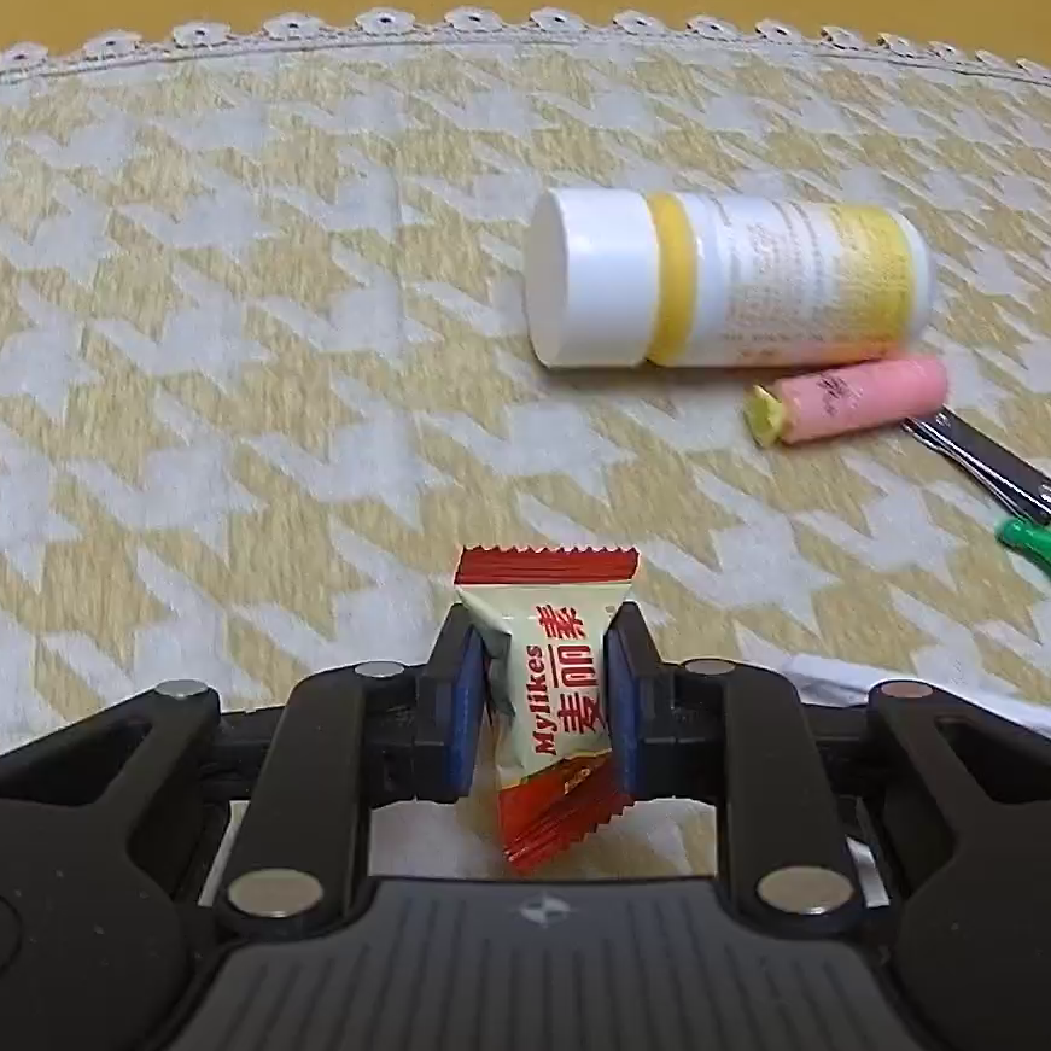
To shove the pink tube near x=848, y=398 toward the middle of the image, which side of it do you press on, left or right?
right
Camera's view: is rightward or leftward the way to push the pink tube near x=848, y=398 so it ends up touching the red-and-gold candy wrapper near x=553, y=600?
leftward
